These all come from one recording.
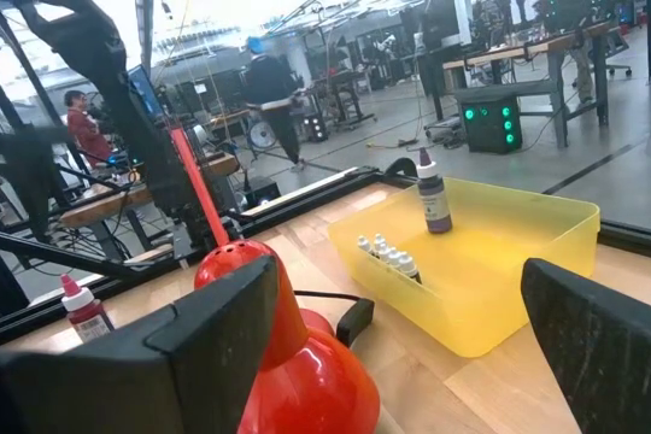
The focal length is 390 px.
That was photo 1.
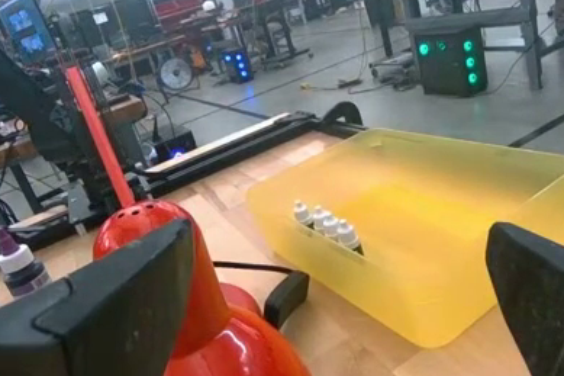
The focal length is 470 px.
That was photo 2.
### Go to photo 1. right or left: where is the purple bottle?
Right.

